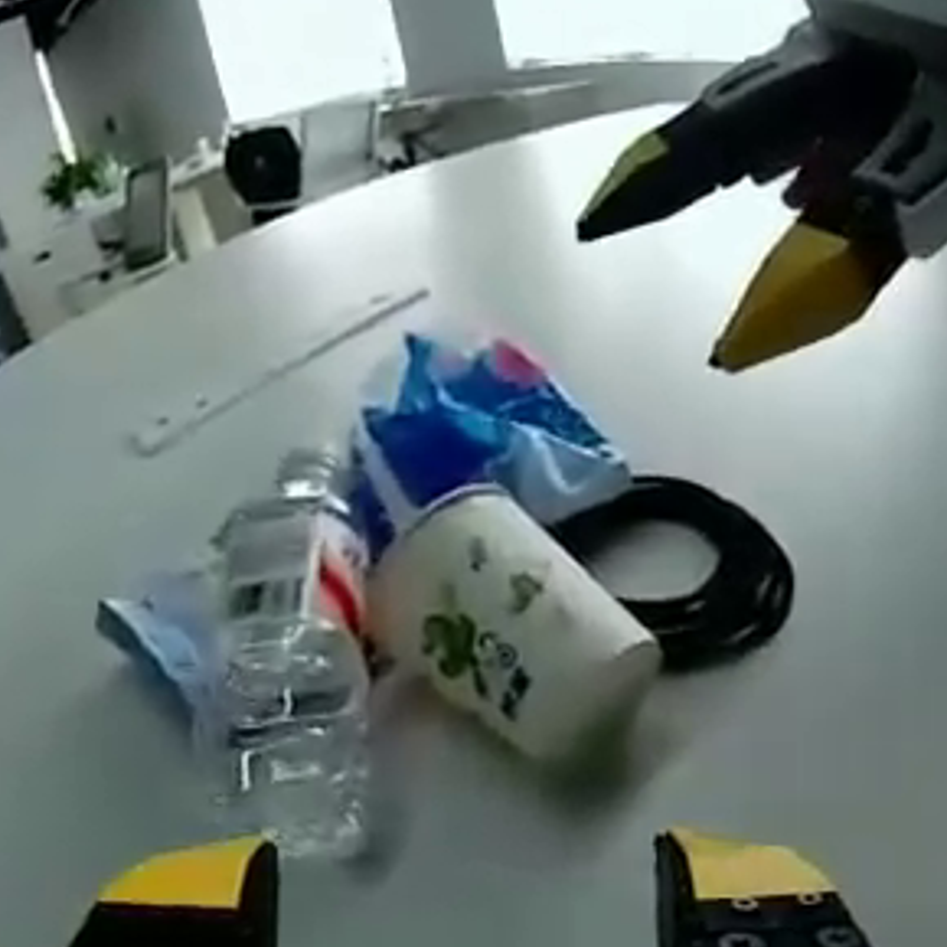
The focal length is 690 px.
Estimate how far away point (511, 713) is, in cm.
20.1
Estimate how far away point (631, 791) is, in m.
0.213
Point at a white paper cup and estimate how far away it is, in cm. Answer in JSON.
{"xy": [484, 605], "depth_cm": 20.9}
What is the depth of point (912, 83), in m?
0.140
